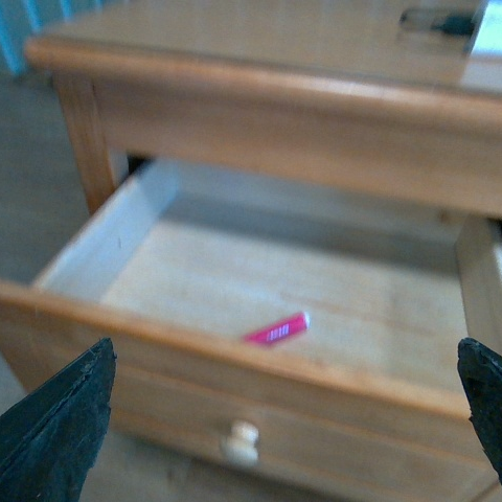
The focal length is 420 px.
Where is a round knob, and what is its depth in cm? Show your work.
Pixel: (238, 447)
Edges: (221, 443), (255, 443)
Size in the image = 255 - 221 = 34 px
Real size ≈ 2.1 cm
Depth = focal length · real size / size in the image = 420 · 2.1 / 34 = 25.9 cm
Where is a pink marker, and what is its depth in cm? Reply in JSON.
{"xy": [294, 324], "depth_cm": 36.5}
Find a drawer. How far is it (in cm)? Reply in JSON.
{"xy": [199, 255], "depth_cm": 43.9}
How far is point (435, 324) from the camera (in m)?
0.38
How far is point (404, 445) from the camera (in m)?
0.23
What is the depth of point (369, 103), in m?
0.28
